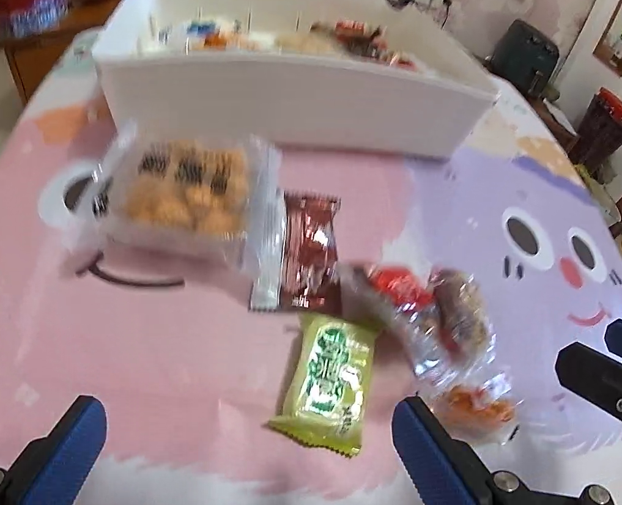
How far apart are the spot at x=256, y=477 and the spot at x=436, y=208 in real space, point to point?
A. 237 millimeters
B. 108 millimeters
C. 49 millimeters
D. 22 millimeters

A.

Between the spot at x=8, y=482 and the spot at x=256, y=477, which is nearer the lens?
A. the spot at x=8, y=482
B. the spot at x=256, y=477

A.

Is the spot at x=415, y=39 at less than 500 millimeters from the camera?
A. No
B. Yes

B.

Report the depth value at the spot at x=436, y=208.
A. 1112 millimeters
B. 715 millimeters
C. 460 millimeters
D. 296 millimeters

D.

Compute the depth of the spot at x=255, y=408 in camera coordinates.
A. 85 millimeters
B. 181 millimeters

B.

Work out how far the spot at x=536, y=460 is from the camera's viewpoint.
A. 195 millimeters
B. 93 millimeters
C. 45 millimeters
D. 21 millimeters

A.

